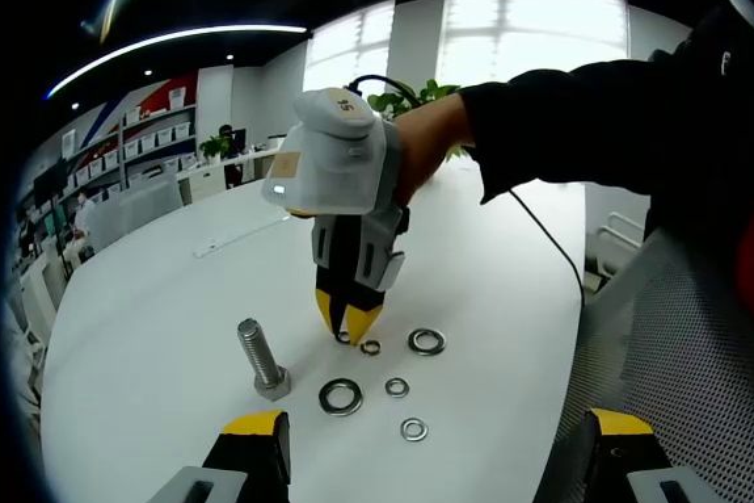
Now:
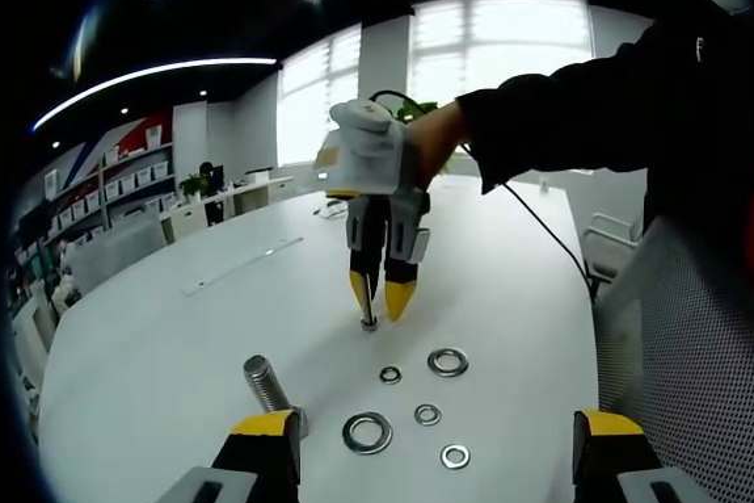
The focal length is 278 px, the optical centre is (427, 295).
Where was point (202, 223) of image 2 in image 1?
[220, 185]
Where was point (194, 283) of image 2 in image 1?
[205, 245]
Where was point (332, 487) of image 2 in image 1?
[302, 442]
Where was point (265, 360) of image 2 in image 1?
[256, 323]
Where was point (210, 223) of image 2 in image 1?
[228, 186]
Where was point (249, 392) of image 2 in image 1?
[242, 350]
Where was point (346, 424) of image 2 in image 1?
[324, 388]
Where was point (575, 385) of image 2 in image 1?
[546, 381]
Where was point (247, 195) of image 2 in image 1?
[267, 159]
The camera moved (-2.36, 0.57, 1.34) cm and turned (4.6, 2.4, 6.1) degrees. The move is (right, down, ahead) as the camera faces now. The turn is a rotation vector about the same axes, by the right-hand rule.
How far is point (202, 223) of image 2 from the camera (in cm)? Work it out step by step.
Same point in image 1: (220, 185)
Lens distortion: too large to triangulate
Estimated depth ≈ 203.8 cm
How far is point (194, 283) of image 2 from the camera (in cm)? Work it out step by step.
Same point in image 1: (205, 245)
Lens distortion: too large to triangulate
Estimated depth ≈ 38.4 cm
